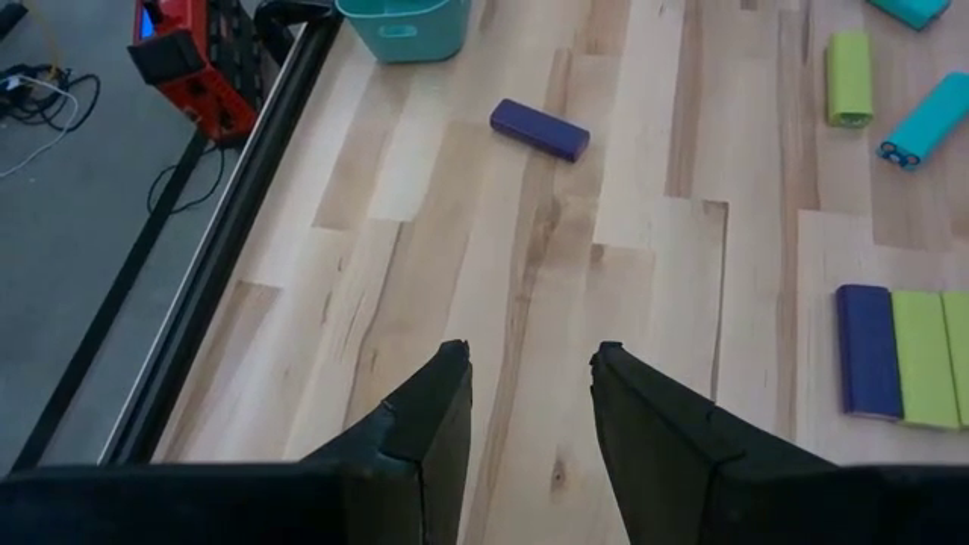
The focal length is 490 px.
If the image were wrongly displayed as its mirror image, which way would one look from the purple block @ (520, 121) to find the yellow-green block @ (930, 406), right or left? Left.
If someone viewed this photo upside down, would the yellow-green block @ (930, 406) look lower than the purple block @ (520, 121) to them? No.
To approach the yellow-green block @ (930, 406) from the side away from the purple block @ (520, 121), do I come in from the left or right, in the camera view? Right.
With y pointing up, when moving the mouse from the purple block @ (520, 121) to the yellow-green block @ (930, 406), is the vertical offset negative or positive? Negative.
